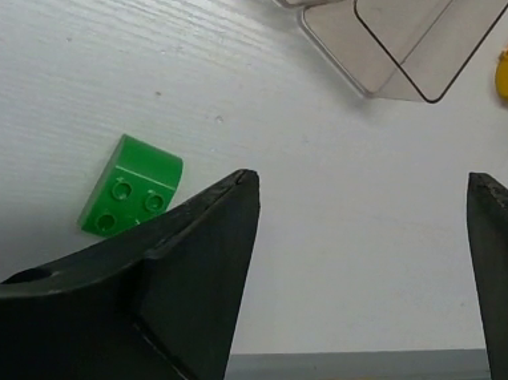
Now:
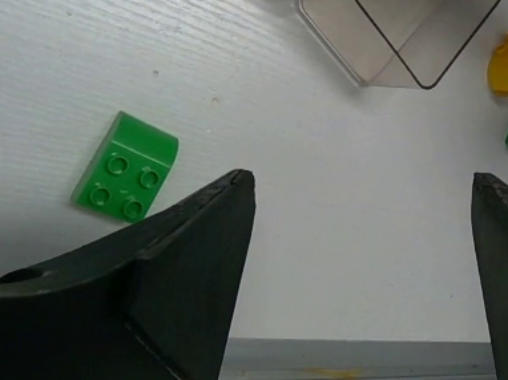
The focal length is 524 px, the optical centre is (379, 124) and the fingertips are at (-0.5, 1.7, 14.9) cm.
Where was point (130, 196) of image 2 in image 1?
[135, 220]
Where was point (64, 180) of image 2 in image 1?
[69, 205]
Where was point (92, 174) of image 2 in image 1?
[97, 200]
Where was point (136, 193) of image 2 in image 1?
[141, 217]
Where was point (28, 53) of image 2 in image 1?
[29, 81]
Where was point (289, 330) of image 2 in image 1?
[299, 343]
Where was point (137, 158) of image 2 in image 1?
[141, 182]
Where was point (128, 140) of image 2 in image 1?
[132, 164]
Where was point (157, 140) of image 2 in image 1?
[161, 162]
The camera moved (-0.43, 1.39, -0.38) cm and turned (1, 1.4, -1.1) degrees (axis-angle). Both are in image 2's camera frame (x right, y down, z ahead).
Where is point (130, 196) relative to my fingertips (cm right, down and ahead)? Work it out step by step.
Same point in image 1: (135, 220)
Lens distortion: small
With the camera's turn undone = (135, 220) rotated by (-1, -1.4, 1.1) degrees = (116, 226)
Parallax in y = 226 − 196 = 30 px
Pixels from centre = 226 − 124 = 102 px
Depth = (focal length × move down − pixels from centre × move ahead) / parallax = (524 × 1.39 − 102 × (-0.38)) / 30 = (728.36 − (-38.76)) / 30 = 767.12 / 30 = 25.6 cm
Right of the camera = (x − centre x) × depth / focal length = (130 − 379) × 25.6 / 524 = -12.2 cm
Down from the camera = (y − centre y) × depth / focal length = (196 − 124) × 25.6 / 524 = 3.5 cm
From the fingertips = (right, down, depth) − fingertips = (-12.2, 3.5, 25.6) − (-0.5, 1.7, 14.9) = (-11.7, 1.8, 10.7) cm
Would closing now pinch that exact spot? no
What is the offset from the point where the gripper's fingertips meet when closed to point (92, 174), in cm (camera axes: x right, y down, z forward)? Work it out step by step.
Same point in image 1: (97, 200)
Lens distortion: small
With the camera's turn undone = (97, 200) rotated by (-1, -1.4, 1.1) degrees = (78, 205)
Parallax in y = 205 − 174 = 31 px
Pixels from centre = 205 − 124 = 81 px
Depth = (focal length × move down − pixels from centre × move ahead) / parallax = (524 × 1.39 − 81 × (-0.38)) / 31 = (728.36 − (-30.78)) / 31 = 759.14 / 31 = 24.5 cm
Right of the camera ≈ -13.6 cm
Down from the camera ≈ 2.4 cm
From the fingertips = (right, down, depth) − fingertips = (-13.6, 2.4, 24.5) − (-0.5, 1.7, 14.9) = (-13.1, 0.7, 9.6) cm
Would closing now pinch that exact spot? no
